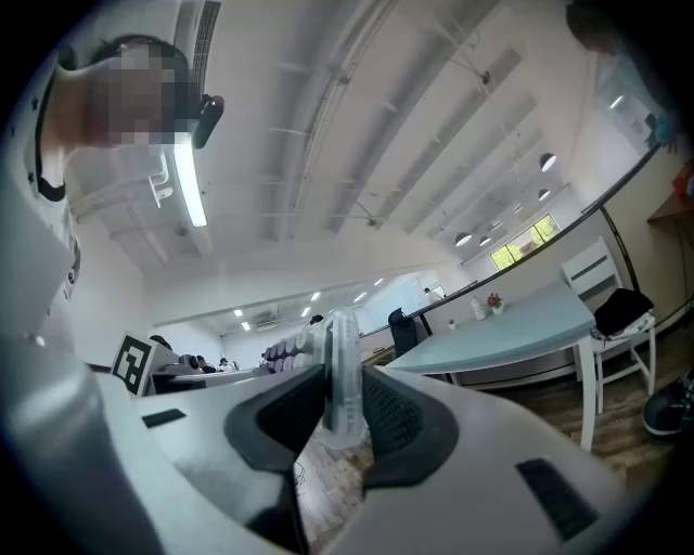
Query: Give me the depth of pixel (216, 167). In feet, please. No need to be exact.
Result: 5 ft
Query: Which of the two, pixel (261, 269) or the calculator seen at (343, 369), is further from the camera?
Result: pixel (261, 269)
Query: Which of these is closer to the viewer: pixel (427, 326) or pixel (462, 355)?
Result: pixel (462, 355)
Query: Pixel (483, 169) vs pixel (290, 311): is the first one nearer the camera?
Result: yes
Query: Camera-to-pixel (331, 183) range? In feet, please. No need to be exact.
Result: 9 ft
